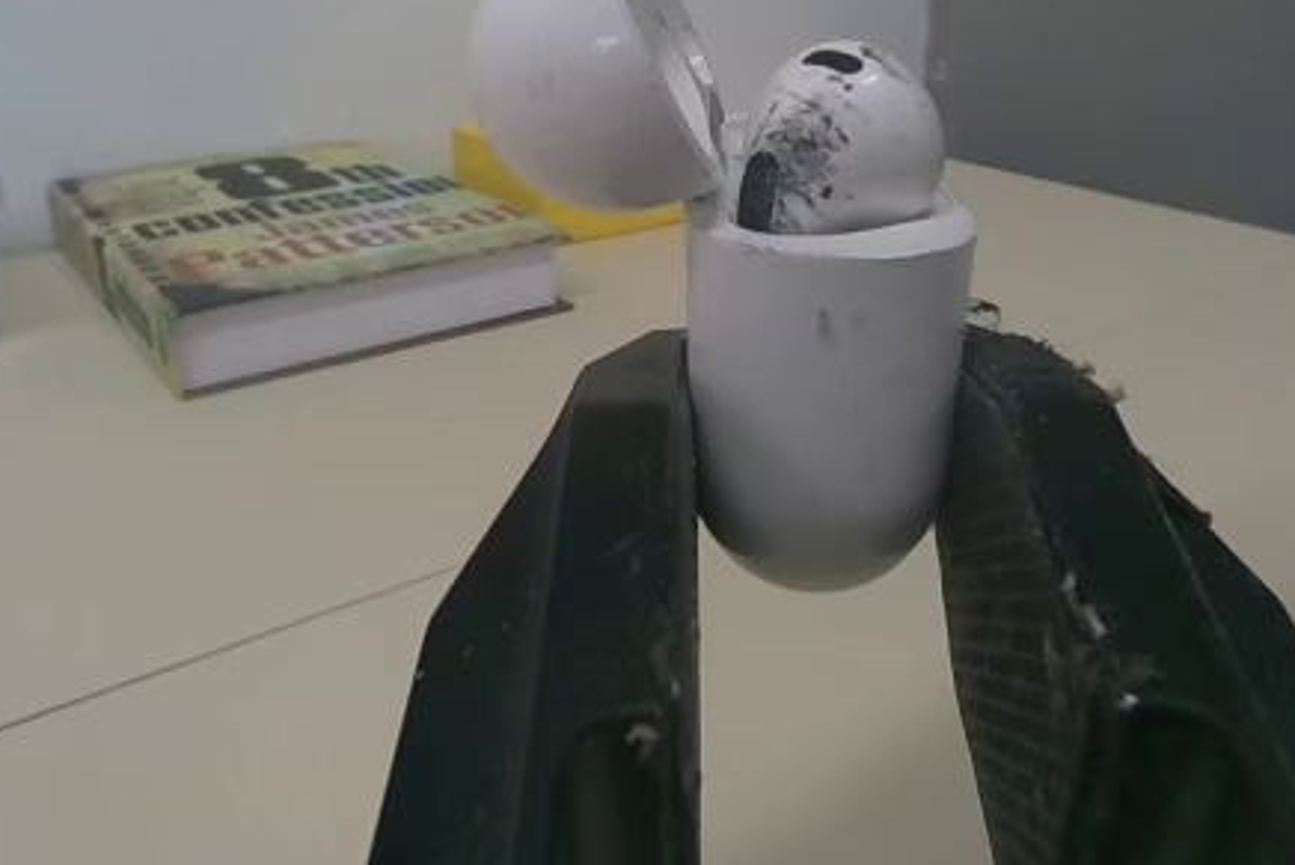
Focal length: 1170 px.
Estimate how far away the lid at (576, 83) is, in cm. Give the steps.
Physical size ≈ 1.5 cm
Endpoints: (486, 127), (692, 28)
Apparent size = √((692 − 486)² + (127 − 28)²) = 229 px
Depth = focal length × physical size ÷ apparent size = 1170 × 1.5 ÷ 229 = 7.7 cm
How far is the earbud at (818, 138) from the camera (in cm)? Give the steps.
Physical size ≈ 1.3 cm
Endpoints: (747, 138), (943, 138)
Apparent size = 943 − 747 = 196 px
Depth = focal length × physical size ÷ apparent size = 1170 × 1.3 ÷ 196 = 7.8 cm
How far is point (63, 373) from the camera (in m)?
0.436
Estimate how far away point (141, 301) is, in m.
0.435
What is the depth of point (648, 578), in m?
0.065
